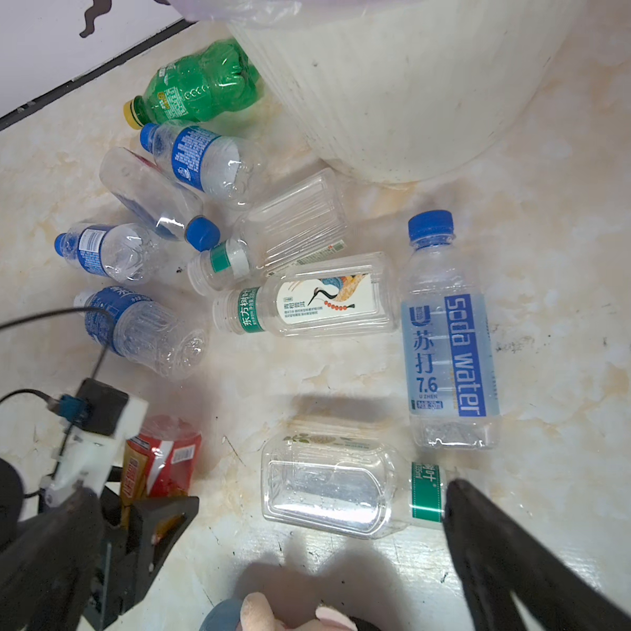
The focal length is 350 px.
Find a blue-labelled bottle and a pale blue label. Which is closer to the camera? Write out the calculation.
Blue-labelled bottle: pixel (445, 327), depth ≈ 24.2 cm
Pale blue label: pixel (193, 141), depth ≈ 34.6 cm
Compare the depths: 24.2 < 34.6
Closer: blue-labelled bottle
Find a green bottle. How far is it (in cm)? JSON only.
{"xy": [203, 86], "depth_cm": 36.0}
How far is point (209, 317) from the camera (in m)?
0.385
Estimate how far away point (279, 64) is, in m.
0.197
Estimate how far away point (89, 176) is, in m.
0.485
